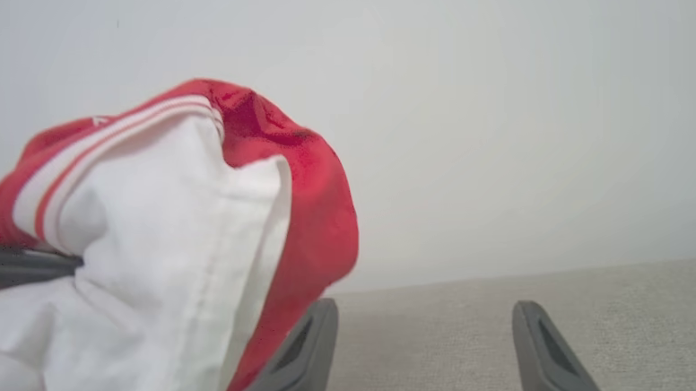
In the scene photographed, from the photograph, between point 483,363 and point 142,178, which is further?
point 483,363

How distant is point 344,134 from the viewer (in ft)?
1.904

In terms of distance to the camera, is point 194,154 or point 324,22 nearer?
point 194,154

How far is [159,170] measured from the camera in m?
0.187

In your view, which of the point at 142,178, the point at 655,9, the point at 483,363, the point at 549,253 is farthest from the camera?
the point at 549,253

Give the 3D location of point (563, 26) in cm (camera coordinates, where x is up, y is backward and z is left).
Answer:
(17.8, -45.0, -22.5)

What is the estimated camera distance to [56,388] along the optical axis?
167 mm

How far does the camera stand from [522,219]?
535mm

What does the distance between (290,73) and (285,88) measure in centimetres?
1.9

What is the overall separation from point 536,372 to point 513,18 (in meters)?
0.468

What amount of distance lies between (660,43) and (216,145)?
1.496ft

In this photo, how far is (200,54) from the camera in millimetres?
611

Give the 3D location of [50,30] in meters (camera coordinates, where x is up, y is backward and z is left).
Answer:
(0.221, -0.677, 0.399)

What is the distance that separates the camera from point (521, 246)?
0.548 meters

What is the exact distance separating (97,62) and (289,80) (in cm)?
28.1

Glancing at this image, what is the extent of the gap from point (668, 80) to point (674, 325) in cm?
29.6

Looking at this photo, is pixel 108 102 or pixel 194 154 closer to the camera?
pixel 194 154

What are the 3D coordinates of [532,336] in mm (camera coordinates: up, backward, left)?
(-29, -85, -38)

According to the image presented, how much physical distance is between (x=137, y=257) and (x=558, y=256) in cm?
50.3

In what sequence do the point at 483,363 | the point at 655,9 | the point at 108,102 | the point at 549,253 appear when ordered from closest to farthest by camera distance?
the point at 483,363 < the point at 655,9 < the point at 549,253 < the point at 108,102

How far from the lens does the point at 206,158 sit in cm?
19.0

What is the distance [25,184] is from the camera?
0.184 meters

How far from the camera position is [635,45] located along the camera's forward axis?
0.430m
